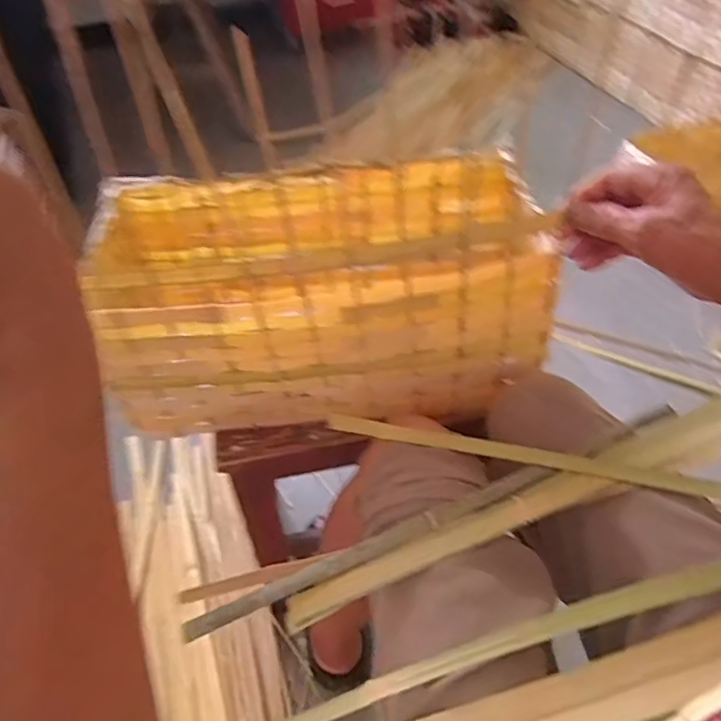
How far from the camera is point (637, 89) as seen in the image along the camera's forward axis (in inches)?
75.99

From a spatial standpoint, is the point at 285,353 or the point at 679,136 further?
the point at 679,136

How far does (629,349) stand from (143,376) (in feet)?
3.217

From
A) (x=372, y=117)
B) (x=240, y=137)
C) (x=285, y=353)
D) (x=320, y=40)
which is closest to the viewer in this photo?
(x=285, y=353)

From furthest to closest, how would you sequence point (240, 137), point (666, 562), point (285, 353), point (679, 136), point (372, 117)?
point (372, 117) → point (240, 137) → point (679, 136) → point (285, 353) → point (666, 562)

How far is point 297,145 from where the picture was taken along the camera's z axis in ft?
6.541

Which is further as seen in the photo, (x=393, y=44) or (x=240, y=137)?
(x=393, y=44)

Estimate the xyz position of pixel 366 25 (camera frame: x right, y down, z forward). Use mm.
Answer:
(23, -1360, 2381)

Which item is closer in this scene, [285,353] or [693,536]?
[693,536]

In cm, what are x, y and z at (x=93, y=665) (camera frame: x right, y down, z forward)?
(-8.9, 10.2, 19.6)

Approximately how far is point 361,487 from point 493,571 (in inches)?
5.59

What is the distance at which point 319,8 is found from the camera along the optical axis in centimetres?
229.8

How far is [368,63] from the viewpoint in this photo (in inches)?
98.76

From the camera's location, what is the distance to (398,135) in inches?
81.01

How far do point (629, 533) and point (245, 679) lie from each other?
0.574m

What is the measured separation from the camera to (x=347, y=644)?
72.7cm

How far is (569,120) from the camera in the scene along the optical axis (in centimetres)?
186.8

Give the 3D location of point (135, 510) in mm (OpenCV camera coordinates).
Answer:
(-387, 257, 1007)

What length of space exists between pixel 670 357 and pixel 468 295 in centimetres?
84.6

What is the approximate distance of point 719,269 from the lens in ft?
1.236

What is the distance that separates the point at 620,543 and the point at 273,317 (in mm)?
311

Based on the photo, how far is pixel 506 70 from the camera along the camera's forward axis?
2.143m

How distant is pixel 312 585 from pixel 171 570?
0.565 m
